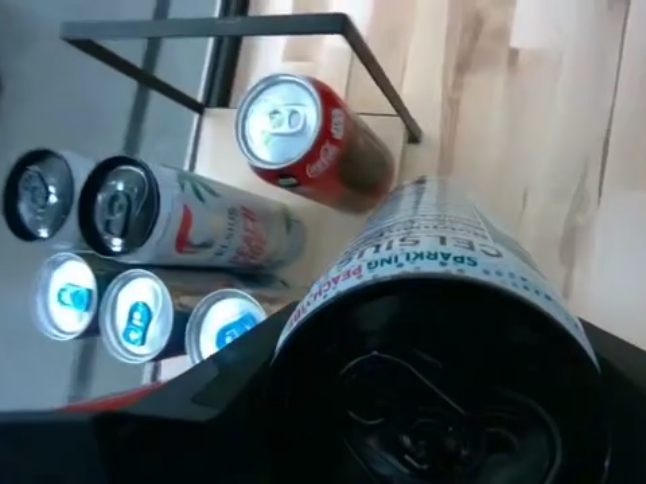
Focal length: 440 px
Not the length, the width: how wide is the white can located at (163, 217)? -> 5.1 centimeters
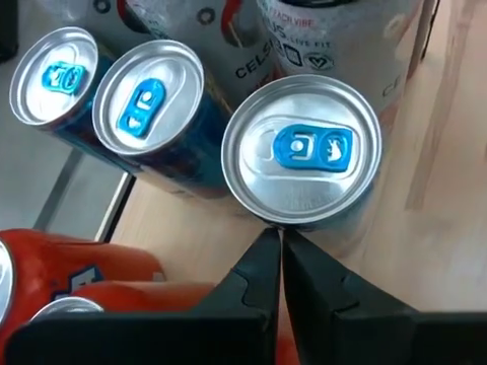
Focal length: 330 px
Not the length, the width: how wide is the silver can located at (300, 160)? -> 5.0 centimeters
